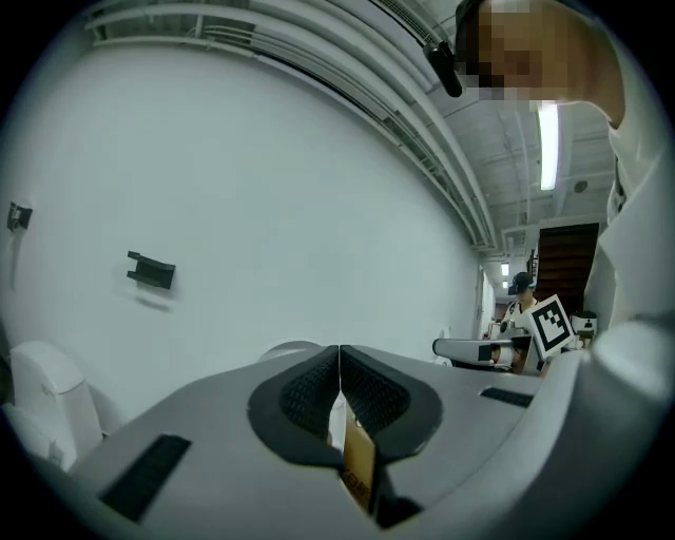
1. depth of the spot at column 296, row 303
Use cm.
69.8 centimetres
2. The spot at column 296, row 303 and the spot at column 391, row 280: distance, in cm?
66.2 centimetres
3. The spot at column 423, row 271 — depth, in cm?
130.0 centimetres
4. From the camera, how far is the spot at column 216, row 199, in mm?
528 millimetres
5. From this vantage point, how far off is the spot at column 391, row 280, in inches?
41.3 inches
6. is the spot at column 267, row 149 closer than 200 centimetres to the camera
Yes
